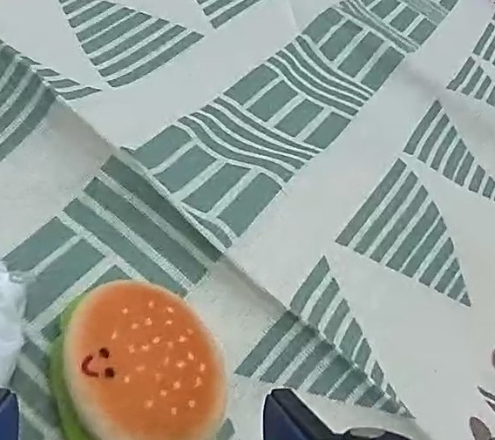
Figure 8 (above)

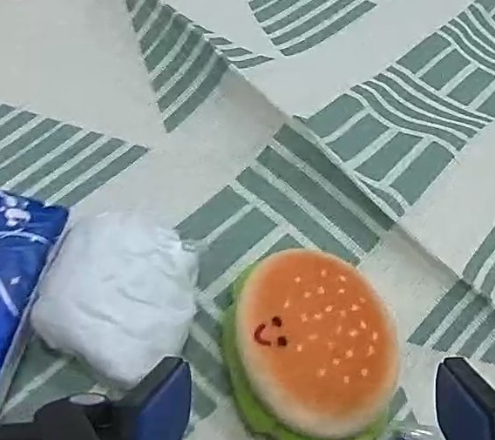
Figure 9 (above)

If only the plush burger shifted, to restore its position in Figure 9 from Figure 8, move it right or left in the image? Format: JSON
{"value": "right"}
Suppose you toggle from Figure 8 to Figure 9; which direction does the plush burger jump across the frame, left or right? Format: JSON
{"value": "right"}
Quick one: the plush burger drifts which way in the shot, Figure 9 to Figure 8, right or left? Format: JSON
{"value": "left"}
